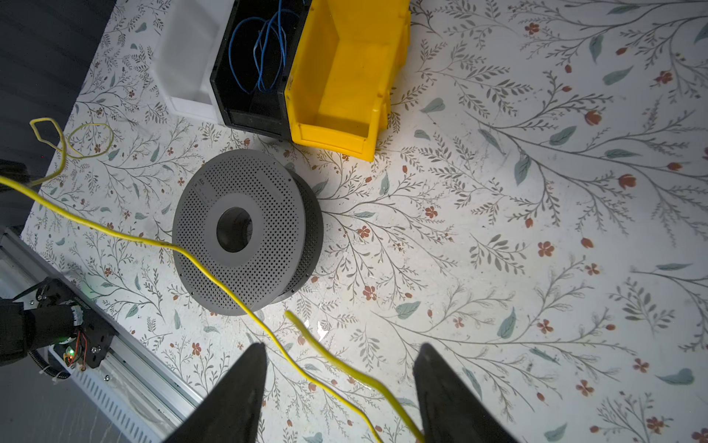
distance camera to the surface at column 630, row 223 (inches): 10
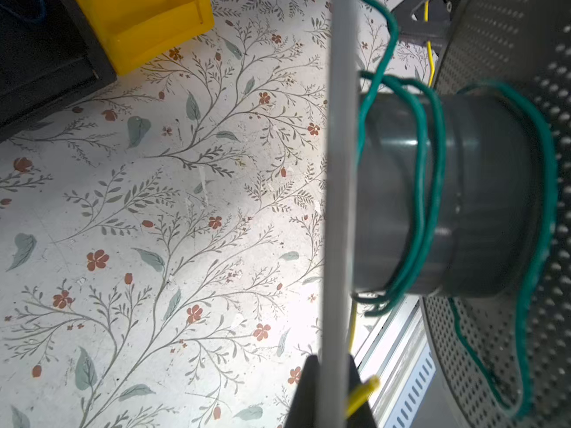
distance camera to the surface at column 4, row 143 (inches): 11
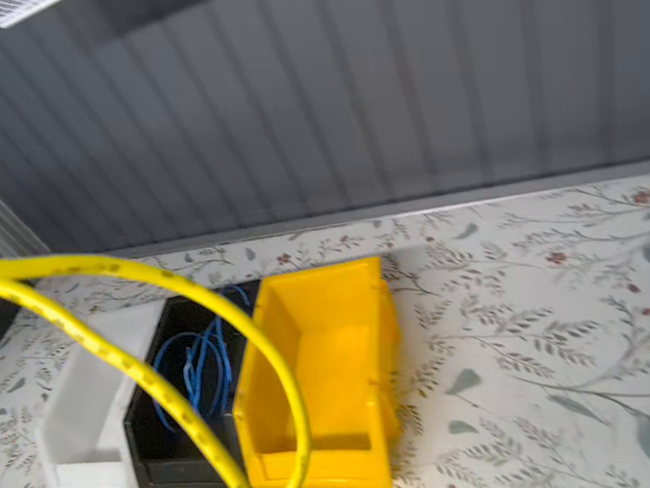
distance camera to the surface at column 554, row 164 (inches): 23
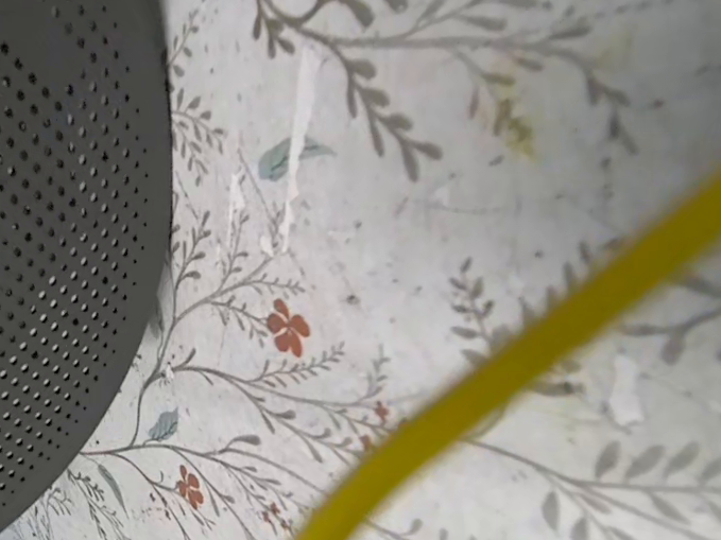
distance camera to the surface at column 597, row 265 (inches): 5
